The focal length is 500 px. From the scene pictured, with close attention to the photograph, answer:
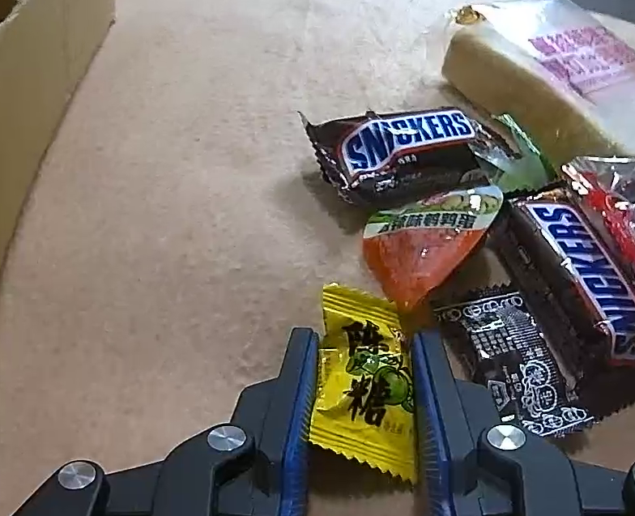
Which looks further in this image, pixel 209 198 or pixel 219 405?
pixel 209 198

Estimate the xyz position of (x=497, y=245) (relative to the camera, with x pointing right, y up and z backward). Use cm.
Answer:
(5.6, 0.4, -14.9)

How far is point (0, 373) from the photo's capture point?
11.3 centimetres

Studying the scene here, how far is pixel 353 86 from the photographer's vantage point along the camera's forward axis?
0.695ft

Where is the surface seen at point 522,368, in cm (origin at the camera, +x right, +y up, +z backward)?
(5.1, -2.9, -11.7)

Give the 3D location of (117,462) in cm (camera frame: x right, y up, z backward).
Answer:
(-4.7, -4.8, -10.3)

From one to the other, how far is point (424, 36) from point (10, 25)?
0.700 feet

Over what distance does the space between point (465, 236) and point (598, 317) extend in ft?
0.14

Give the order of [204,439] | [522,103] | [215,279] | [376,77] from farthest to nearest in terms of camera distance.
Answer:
[376,77]
[522,103]
[215,279]
[204,439]

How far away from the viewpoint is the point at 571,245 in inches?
5.07

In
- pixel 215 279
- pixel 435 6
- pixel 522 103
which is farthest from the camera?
pixel 435 6

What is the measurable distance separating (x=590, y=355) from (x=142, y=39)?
9.52 inches

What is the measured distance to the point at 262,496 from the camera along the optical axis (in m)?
0.08

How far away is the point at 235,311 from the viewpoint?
13.3cm

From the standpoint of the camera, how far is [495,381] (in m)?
0.12

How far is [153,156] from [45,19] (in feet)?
0.21

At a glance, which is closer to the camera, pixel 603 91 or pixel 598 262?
pixel 598 262

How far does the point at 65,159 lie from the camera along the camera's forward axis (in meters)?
0.17

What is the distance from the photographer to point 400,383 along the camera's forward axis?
4.52 inches

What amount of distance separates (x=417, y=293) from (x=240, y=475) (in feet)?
0.22

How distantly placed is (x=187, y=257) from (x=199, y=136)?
59mm

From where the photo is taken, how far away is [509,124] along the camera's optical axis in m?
0.16

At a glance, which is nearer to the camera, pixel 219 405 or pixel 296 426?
pixel 296 426
